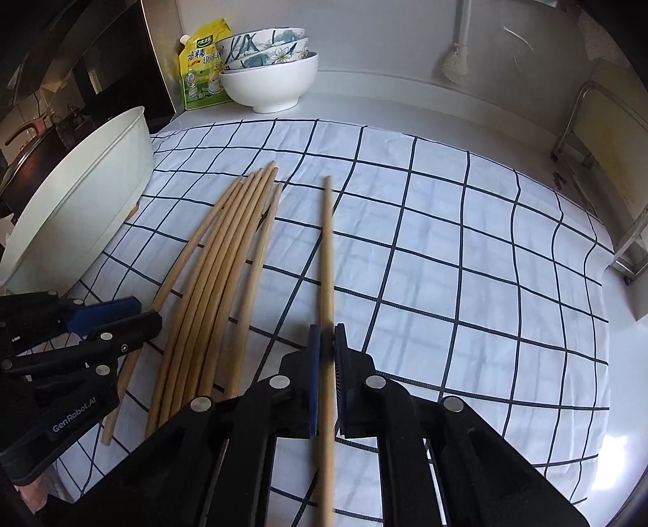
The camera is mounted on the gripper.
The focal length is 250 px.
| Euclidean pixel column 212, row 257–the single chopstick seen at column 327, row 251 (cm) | 8 |
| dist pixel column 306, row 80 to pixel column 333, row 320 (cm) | 29 |
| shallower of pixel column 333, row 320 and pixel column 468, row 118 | pixel column 333, row 320 |
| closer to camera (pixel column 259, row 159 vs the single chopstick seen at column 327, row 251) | single chopstick seen at column 327, row 251 |
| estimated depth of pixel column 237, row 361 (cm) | 12 |
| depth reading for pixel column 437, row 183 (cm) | 18 |
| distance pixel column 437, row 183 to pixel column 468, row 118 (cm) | 22 |
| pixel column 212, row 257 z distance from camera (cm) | 15 |
